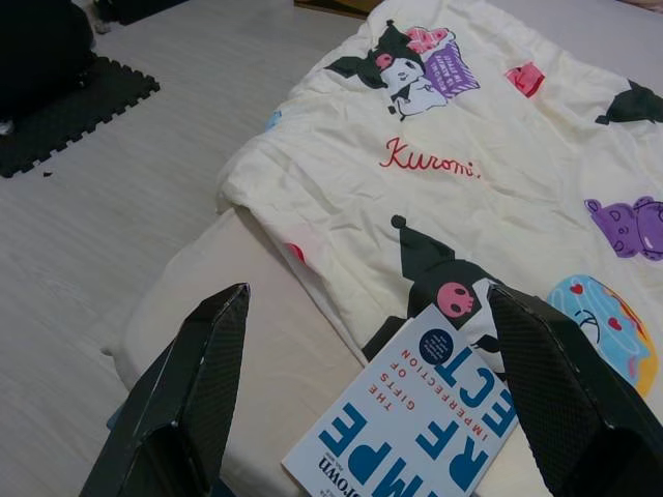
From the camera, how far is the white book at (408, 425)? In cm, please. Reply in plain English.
Looks like 37.1 cm.
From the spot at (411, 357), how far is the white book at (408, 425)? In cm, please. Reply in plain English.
About 5.6 cm.
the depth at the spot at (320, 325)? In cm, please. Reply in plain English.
46.1 cm or so.
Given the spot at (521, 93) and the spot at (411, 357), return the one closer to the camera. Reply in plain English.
The spot at (411, 357) is closer to the camera.
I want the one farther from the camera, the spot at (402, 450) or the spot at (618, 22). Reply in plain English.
The spot at (618, 22) sits farther back.
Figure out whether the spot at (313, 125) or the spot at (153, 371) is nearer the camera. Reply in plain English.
It looks like the spot at (153, 371) is nearer.
